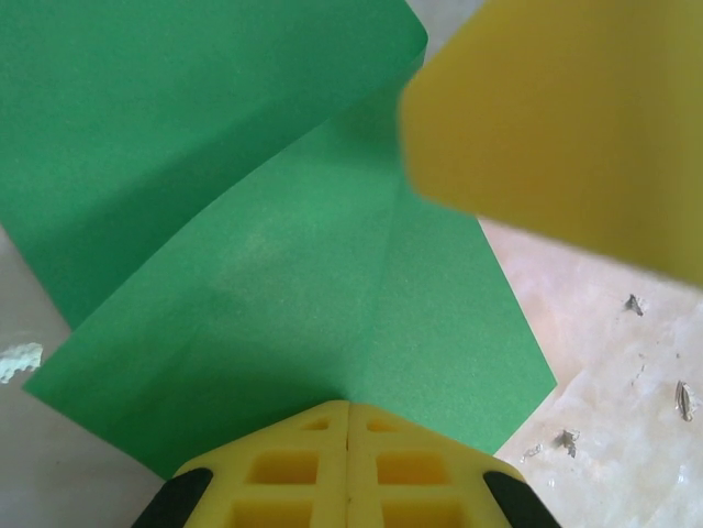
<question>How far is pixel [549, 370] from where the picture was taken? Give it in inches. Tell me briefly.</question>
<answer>It's 4.9 inches away.</answer>
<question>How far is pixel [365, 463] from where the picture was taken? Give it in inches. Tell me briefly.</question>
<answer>It's 2.6 inches away.</answer>
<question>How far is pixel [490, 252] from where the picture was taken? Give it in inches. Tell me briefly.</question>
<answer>It's 4.6 inches away.</answer>
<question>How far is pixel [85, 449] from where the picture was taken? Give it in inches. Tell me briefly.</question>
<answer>It's 2.9 inches away.</answer>
